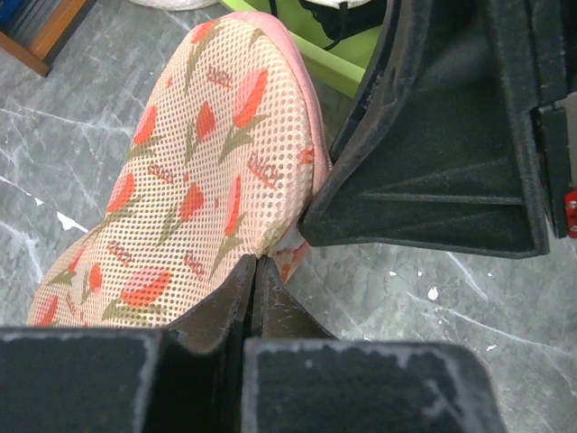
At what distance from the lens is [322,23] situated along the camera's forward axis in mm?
295

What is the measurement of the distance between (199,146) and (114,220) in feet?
0.240

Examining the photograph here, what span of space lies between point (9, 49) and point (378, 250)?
34.0cm

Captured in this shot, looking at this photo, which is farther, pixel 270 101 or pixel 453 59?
pixel 270 101

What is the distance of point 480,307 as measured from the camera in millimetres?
254

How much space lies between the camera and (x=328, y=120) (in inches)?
11.80

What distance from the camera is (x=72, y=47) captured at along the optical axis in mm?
364

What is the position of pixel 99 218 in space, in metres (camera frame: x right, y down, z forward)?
(-0.158, 0.002, 0.319)

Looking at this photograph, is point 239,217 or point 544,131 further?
point 239,217

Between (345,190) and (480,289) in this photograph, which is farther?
(480,289)

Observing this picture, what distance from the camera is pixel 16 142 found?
1.154ft

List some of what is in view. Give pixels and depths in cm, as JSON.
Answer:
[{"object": "laundry bag", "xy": [200, 171], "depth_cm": 20.4}, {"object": "table", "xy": [2, 161], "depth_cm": 35.0}]

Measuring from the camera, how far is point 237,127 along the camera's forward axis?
0.552ft

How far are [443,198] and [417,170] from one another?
1.1 centimetres

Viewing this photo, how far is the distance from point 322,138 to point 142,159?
5.14 inches

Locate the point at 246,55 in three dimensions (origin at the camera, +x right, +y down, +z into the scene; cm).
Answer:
(-1.8, -7.0, 16.9)

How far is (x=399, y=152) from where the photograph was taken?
11.2 centimetres

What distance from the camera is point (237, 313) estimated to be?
0.089 m
